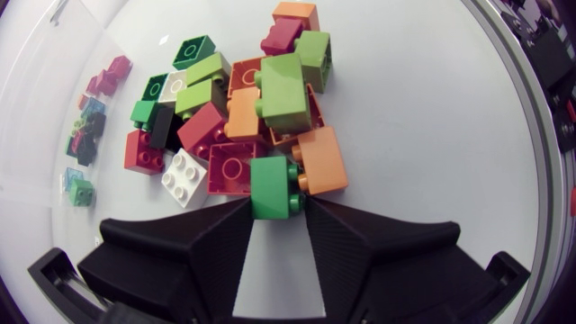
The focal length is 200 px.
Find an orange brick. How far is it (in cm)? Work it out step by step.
Position in the image: (322, 178)
Endpoints: (310, 131), (325, 191)
Size in the image = √((325 − 310)² + (191 − 131)²) = 62 px
Physical size ≈ 3.1 cm
Distance from the camera = focal length × physical size ÷ size in the image = 200 × 3.1 ÷ 62 = 10.0 cm
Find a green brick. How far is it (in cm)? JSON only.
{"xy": [312, 49], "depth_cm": 11.7}
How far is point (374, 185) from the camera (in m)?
0.115
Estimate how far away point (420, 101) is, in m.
0.120
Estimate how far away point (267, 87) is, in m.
0.089
